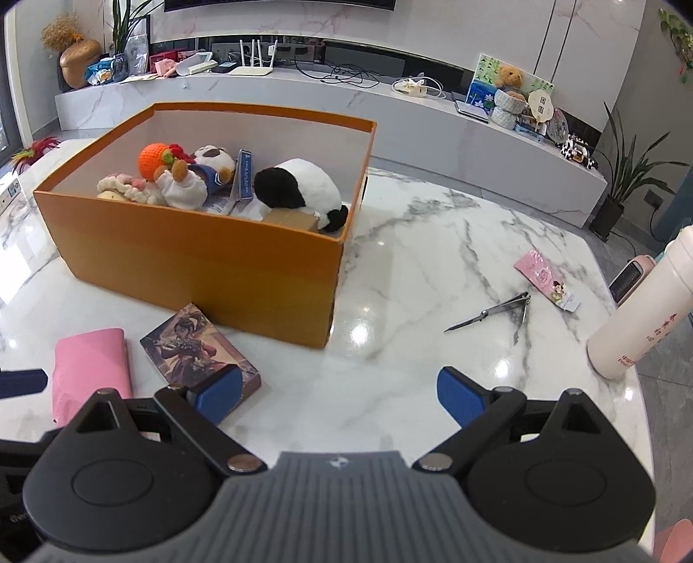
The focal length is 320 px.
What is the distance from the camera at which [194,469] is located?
5.1cm

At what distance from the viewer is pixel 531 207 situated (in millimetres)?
1327

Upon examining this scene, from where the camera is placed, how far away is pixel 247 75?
46.17 inches

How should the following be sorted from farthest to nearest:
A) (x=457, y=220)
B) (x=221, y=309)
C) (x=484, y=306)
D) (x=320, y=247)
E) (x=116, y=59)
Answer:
(x=116, y=59), (x=457, y=220), (x=484, y=306), (x=221, y=309), (x=320, y=247)

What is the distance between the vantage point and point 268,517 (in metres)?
0.041

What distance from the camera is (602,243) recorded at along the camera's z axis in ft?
4.194

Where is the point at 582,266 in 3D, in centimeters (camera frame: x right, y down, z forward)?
(37.3, -3.9, 40.1)

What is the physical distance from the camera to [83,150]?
230 millimetres

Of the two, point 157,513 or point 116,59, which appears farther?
point 116,59

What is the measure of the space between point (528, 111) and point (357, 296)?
1.429m

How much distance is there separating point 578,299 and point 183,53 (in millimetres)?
2018

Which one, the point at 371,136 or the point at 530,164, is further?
the point at 530,164

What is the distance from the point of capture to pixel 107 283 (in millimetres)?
252

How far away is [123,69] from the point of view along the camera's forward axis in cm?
120.4

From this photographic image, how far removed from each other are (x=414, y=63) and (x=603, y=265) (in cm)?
131.0

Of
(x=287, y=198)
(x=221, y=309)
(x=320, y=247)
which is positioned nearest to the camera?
(x=320, y=247)

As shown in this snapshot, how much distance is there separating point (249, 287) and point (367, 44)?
1.526 meters

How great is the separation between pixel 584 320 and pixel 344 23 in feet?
4.994

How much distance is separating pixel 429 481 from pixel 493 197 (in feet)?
4.921

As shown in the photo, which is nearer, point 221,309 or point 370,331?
point 221,309

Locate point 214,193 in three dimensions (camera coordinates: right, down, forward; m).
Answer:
(-0.142, -0.110, 0.331)

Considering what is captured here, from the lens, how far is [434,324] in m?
0.293

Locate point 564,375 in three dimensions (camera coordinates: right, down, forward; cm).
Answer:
(23.1, 8.6, 27.0)
